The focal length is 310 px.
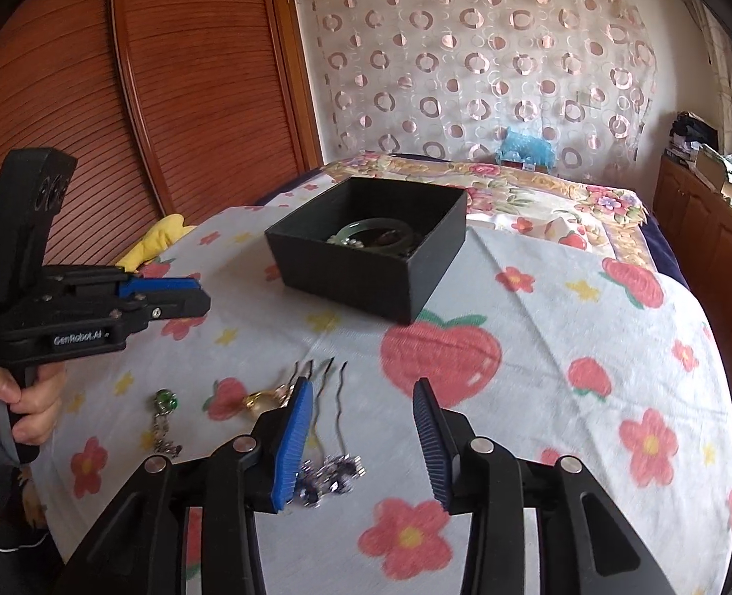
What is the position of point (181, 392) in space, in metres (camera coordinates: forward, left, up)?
(0.188, 0.136, -0.069)

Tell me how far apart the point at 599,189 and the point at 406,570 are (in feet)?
4.63

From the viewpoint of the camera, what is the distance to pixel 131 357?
0.726 feet

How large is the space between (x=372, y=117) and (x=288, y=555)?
228.6 cm

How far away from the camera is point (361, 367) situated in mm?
191

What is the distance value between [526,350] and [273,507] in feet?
0.58

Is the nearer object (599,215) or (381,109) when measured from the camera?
(599,215)

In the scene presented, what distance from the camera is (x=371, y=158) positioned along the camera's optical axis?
1359mm

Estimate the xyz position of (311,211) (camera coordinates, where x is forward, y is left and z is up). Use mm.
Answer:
(273, 50, 79)

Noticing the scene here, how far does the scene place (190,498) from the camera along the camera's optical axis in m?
0.06

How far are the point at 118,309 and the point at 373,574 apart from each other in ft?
0.58

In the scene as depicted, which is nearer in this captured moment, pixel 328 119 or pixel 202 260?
pixel 202 260

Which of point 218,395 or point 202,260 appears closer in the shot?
point 218,395

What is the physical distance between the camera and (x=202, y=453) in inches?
5.92

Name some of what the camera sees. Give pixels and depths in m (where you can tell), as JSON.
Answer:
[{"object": "wooden wardrobe", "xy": [166, 101], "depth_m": 0.640}, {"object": "black open box", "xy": [350, 279], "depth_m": 0.212}, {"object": "green-stone earring", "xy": [166, 401], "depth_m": 0.176}, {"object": "gold ring", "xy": [260, 401]}, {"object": "yellow plush toy", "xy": [159, 240], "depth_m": 0.549}, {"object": "pale green bangle", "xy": [375, 230]}]

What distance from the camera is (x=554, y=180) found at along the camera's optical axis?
1.04 m

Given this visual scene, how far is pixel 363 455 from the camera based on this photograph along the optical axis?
14.5cm

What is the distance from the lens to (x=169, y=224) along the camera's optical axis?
1.878ft
